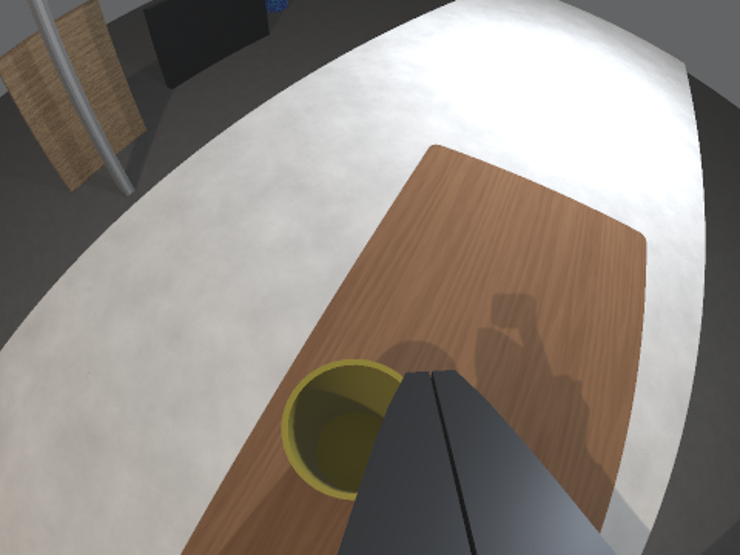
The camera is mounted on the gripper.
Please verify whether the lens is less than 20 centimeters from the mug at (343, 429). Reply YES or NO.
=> NO
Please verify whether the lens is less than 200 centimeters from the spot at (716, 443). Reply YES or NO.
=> YES
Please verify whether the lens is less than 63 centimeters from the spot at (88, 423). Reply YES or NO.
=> YES
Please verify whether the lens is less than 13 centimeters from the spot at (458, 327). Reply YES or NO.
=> NO
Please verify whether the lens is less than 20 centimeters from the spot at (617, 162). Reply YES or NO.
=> NO
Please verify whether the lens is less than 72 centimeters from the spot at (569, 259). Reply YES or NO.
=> YES
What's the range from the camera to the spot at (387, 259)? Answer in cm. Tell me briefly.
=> About 34.7 centimeters from the camera.
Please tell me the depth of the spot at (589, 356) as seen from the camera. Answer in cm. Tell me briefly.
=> Looks like 29.9 centimeters.
